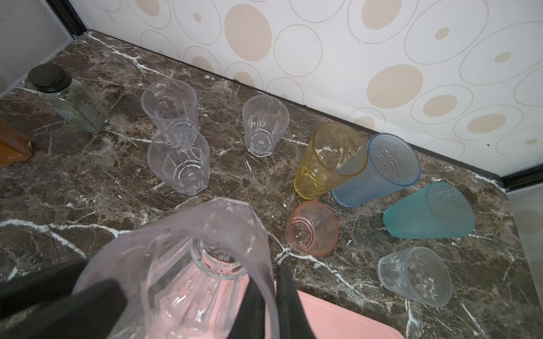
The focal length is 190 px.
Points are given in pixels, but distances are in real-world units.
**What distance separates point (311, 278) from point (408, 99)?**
approx. 416 mm

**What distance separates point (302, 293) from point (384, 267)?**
approx. 152 mm

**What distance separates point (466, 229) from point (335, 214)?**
approx. 188 mm

